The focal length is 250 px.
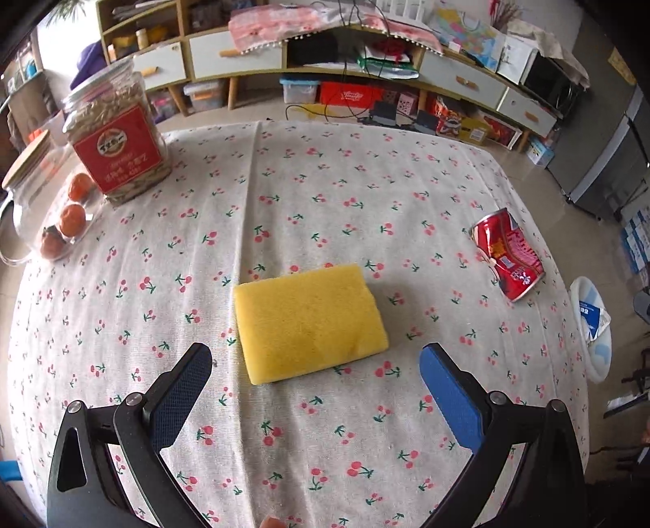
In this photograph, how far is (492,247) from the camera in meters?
0.19

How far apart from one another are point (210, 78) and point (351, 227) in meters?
1.01

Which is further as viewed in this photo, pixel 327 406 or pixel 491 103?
pixel 491 103

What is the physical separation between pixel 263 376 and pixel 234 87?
3.707 feet

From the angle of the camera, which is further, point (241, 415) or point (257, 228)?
point (257, 228)

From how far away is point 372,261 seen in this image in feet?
0.66

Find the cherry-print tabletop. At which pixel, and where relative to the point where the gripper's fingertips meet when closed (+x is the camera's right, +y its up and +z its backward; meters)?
[325, 183], offset (0.008, 0.125, -0.106)

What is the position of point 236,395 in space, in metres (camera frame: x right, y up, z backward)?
(-0.052, -0.078, -0.140)

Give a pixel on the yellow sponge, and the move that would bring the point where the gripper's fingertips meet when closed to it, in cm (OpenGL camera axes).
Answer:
(308, 320), offset (-0.5, 0.8, -0.9)

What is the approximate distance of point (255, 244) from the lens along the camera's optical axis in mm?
195

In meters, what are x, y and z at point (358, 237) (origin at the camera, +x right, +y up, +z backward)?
(0.036, 0.032, -0.211)

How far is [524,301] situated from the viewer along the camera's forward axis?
0.20 metres

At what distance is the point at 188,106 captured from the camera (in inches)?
32.90

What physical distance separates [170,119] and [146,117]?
1052mm

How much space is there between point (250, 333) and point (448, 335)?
0.491 ft

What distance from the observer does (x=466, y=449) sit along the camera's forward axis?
0.13 meters

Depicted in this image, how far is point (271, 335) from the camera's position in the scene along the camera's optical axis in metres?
0.13

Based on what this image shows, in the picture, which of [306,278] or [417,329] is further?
[417,329]

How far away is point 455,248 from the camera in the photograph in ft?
0.71

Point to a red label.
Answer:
(116, 139)
